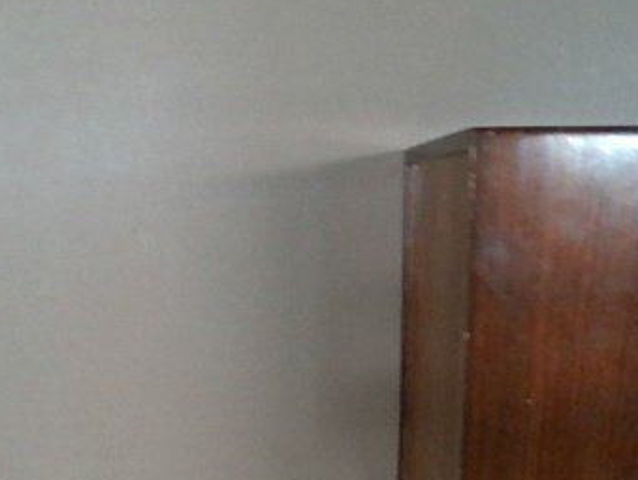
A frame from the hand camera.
How distant is the surface at 326,341 from the surface at 367,223? Answer: roughly 4.2 inches
How far from the camera would you say the surface at 367,223 is? Answer: Its depth is about 24.4 inches.
How far back from the lens is the surface at 411,145? Answer: It's 24.3 inches away.
Say the depth of the surface at 175,38. Answer: About 23.7 inches from the camera.
Distance of the surface at 326,341 from camera < 10 inches? Reply YES or NO. Answer: NO
